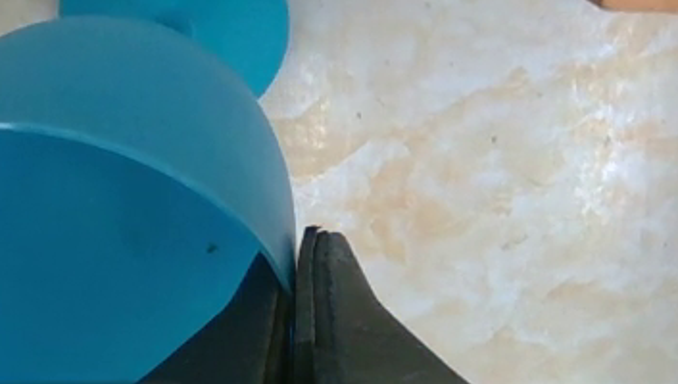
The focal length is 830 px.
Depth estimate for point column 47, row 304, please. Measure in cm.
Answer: Depth: 16.5 centimeters.
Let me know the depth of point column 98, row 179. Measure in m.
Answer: Looks like 0.171 meters.
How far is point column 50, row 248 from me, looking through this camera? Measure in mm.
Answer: 168 millimeters from the camera.
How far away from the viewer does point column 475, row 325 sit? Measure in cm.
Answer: Looks like 34.3 centimeters.
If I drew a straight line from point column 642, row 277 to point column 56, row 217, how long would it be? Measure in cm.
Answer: About 24.7 centimeters apart.
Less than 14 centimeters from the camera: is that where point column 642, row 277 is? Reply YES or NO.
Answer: NO
